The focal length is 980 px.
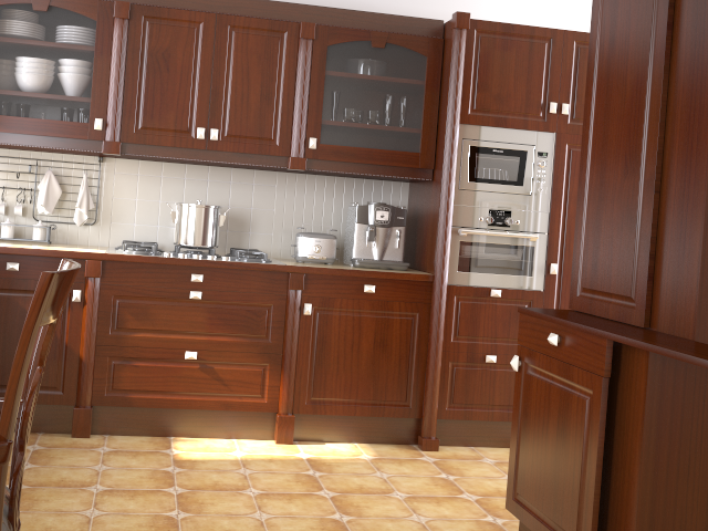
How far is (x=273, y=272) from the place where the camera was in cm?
445

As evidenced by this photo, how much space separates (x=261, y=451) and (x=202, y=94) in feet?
5.35

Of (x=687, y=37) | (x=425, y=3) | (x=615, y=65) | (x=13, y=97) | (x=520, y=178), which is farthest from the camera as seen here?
(x=425, y=3)

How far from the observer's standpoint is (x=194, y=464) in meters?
4.01

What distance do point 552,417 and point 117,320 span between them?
2147 mm

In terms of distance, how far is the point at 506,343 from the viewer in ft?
15.5

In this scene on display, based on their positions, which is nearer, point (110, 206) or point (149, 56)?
point (149, 56)

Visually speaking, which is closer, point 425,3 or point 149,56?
point 149,56

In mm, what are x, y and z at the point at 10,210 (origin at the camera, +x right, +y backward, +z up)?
(-1683, -4746, 268)

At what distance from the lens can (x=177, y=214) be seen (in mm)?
4595

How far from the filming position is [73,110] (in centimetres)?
434

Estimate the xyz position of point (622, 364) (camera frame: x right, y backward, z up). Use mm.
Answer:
(727, -2686, -267)

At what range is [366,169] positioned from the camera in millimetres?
4649

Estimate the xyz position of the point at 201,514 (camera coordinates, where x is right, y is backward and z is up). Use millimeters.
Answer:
(-519, -3366, -849)

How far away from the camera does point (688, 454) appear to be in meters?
2.59

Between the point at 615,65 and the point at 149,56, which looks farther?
the point at 149,56

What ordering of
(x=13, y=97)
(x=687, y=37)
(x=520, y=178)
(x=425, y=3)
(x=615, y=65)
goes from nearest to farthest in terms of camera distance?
(x=687, y=37)
(x=615, y=65)
(x=13, y=97)
(x=520, y=178)
(x=425, y=3)

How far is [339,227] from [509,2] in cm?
152

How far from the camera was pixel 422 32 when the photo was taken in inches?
184

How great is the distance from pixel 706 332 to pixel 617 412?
1.06 ft

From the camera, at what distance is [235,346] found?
4436 mm

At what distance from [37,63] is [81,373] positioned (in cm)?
139

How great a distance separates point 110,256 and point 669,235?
2.47m
